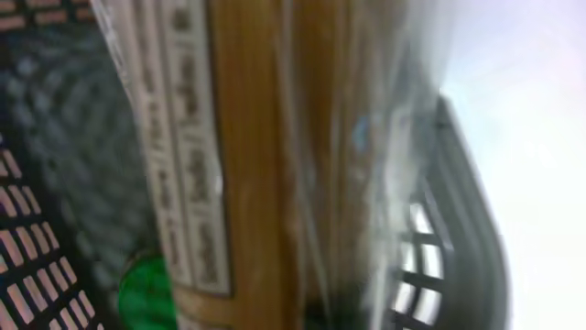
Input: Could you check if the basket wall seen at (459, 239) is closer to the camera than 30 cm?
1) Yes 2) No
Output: 1) Yes
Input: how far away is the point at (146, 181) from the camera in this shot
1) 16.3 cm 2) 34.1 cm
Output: 2) 34.1 cm
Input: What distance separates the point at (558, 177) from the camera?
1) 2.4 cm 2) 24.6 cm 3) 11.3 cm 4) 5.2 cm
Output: 2) 24.6 cm
